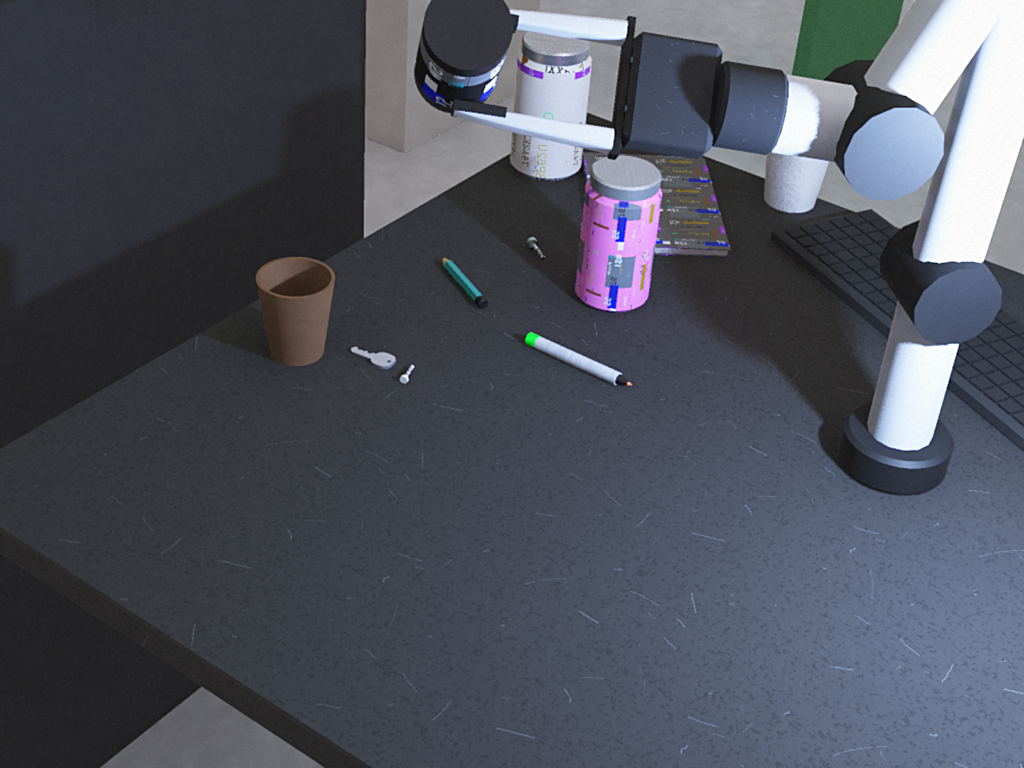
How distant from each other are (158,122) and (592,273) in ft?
1.946

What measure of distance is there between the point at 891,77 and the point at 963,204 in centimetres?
15.0

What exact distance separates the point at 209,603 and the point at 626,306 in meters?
0.529

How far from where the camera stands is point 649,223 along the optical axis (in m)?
1.421

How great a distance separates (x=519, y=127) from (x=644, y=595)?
0.367 meters

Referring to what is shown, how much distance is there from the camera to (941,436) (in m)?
1.287

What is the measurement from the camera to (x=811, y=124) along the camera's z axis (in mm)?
1034

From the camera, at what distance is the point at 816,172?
162.8 cm

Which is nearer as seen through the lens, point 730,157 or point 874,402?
point 874,402

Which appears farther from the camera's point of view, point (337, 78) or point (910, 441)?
point (337, 78)

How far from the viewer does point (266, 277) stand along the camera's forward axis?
135.8cm

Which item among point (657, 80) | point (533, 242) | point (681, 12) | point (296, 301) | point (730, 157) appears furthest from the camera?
point (681, 12)

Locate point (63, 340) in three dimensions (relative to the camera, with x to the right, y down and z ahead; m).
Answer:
(-0.511, -0.050, 1.760)

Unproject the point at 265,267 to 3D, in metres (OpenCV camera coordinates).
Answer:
(-0.216, -0.102, 1.353)

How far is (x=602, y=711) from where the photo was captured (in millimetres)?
1062

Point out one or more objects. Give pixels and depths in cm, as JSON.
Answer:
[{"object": "cup", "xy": [296, 316], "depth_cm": 132.9}, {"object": "bottle", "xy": [461, 50], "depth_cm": 95.9}]

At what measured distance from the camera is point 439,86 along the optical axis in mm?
1007

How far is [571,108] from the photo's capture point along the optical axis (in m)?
1.630
